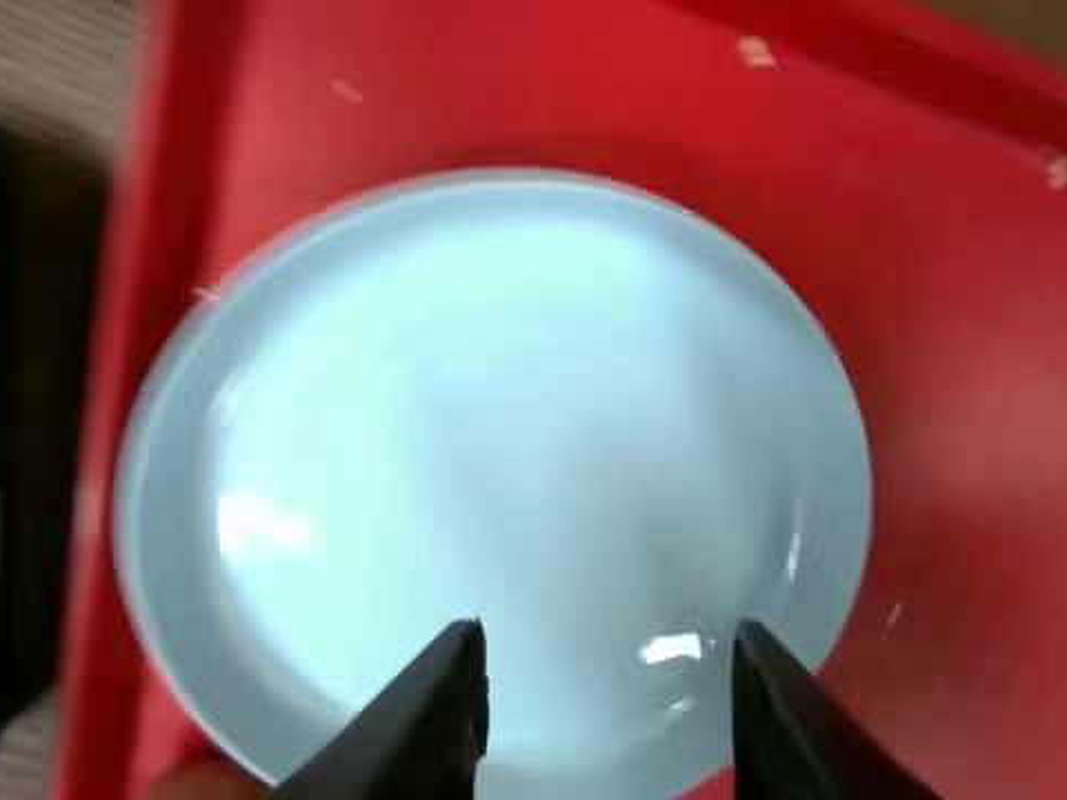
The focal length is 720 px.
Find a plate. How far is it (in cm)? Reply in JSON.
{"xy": [494, 414], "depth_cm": 18.9}
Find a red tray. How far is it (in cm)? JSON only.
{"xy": [1048, 258], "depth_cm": 20.7}
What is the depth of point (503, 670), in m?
0.211
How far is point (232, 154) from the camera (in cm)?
16.3
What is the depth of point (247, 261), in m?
0.170
